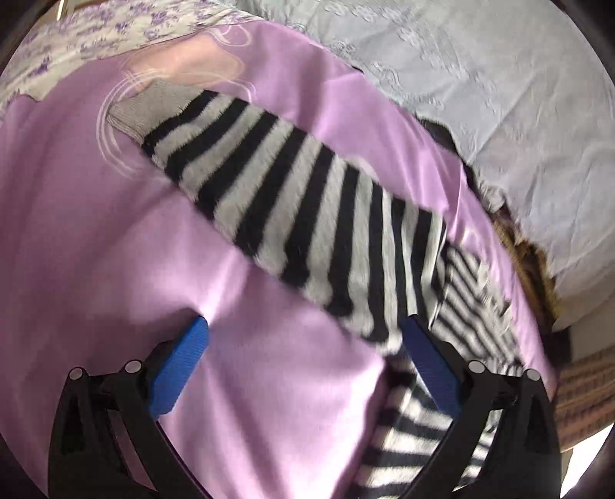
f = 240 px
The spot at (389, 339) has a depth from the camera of 5.1 in.
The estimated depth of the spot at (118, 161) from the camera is 3.8 in.
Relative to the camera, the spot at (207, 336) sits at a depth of 3.8 in.
